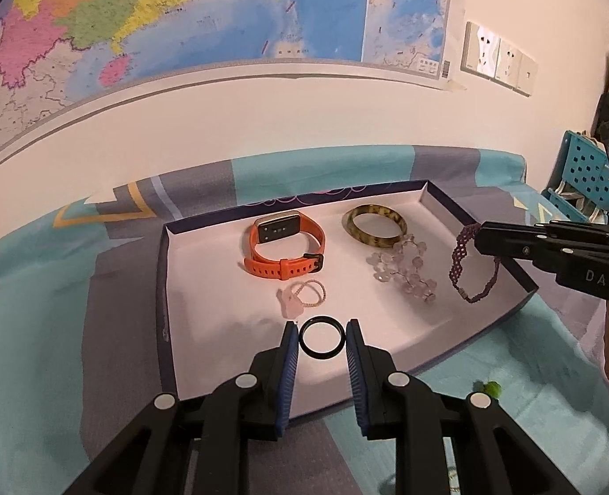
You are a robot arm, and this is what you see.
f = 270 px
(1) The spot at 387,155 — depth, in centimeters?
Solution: 34.8 centimeters
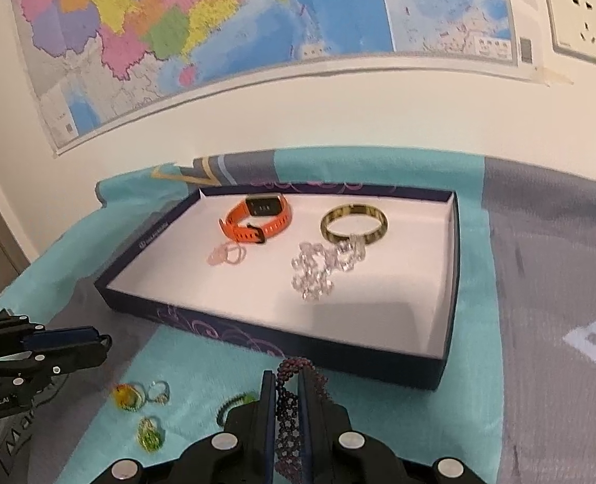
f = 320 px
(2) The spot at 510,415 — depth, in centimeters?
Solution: 12.7 centimeters
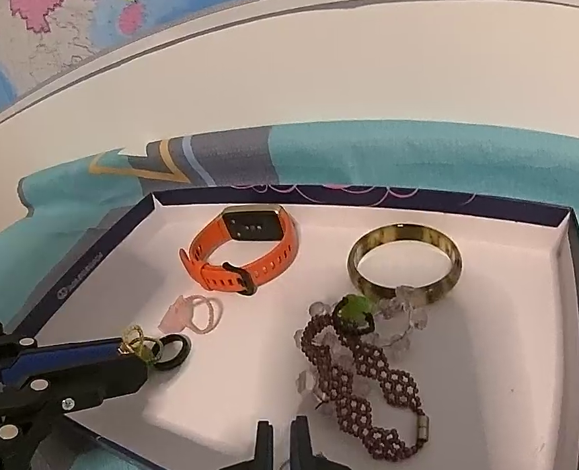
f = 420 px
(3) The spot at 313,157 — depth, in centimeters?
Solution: 32.3 centimeters
